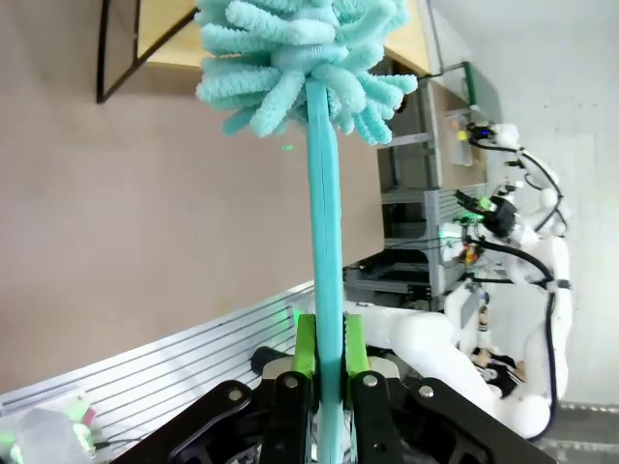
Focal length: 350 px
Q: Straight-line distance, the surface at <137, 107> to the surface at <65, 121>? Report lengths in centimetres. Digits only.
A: 12.6
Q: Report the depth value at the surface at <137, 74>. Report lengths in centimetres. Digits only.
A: 47.2
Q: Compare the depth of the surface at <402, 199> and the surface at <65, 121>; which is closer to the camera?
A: surface at <65, 121>
